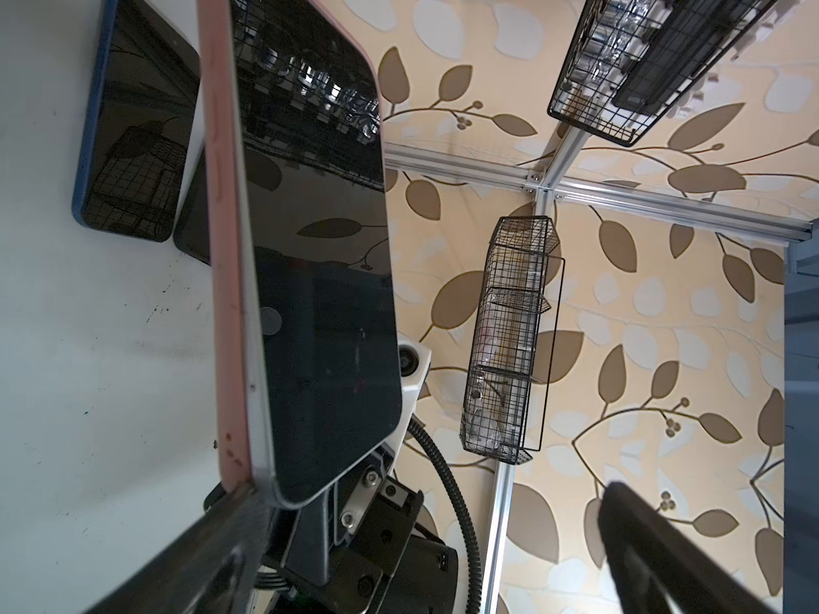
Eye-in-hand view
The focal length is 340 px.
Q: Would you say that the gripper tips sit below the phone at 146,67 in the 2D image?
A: Yes.
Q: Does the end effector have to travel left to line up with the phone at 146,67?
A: Yes.
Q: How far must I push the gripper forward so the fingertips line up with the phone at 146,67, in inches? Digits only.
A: 9.1
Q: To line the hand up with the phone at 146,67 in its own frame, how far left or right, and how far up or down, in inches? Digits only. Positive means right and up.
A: -7.9, 4.8
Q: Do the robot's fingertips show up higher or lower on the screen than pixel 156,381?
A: Lower.
